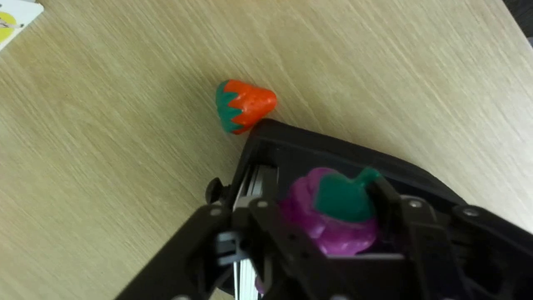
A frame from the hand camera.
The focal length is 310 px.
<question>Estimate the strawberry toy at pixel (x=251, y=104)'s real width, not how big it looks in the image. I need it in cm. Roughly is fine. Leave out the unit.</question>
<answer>4</answer>
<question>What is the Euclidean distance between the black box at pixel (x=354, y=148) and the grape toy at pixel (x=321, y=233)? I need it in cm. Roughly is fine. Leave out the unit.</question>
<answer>14</answer>
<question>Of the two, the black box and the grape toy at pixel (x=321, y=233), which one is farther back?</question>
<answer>black box</answer>
